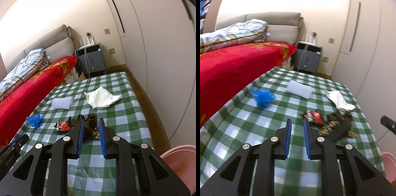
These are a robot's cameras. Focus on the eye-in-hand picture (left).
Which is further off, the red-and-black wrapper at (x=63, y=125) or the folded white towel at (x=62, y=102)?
The folded white towel.
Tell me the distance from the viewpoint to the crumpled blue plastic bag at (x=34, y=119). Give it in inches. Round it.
12 in.
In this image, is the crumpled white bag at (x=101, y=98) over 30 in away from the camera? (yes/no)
No.
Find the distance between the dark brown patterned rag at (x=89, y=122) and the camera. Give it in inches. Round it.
9 in.
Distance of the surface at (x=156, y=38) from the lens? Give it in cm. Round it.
31 cm.
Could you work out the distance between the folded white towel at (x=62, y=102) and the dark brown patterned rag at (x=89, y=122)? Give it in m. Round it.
0.19 m.
